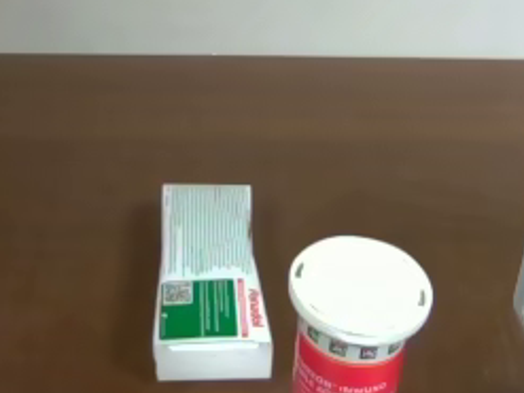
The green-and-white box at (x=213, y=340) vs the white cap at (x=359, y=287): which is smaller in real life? The white cap
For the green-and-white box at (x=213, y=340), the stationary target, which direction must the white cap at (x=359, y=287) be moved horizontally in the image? Left
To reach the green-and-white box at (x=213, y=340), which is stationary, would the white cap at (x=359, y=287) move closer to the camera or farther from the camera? Farther
